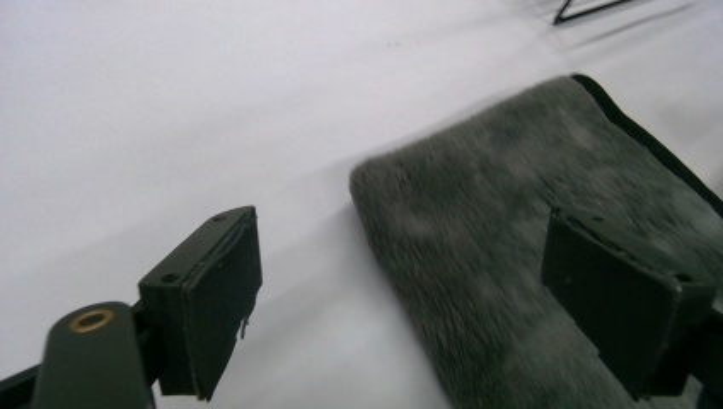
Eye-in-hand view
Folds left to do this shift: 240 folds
Please compute the straight-line distance between pixel (309, 292) and the grey towel at (495, 247). Reply in plain English. distance from pixel (309, 292) to the grey towel at (495, 247) is roughly 0.076 m
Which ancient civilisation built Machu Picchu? The Inca
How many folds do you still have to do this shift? I still have 240 folds to do this shift.
Of pixel (57, 207) and pixel (541, 87), which sits deeper in the scene? Reply in plain English. Comparing pixel (541, 87) and pixel (57, 207), the more distant object is pixel (541, 87).
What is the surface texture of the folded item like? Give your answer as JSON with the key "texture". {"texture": "soft and fuzzy, with a short plush pile"}
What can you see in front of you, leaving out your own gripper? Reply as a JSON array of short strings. ["fuzzy grey folded cloth", "white surface", "thin black object partly in view at the top edge"]
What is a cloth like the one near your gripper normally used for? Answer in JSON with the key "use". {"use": "wiping, drying or cleaning things"}
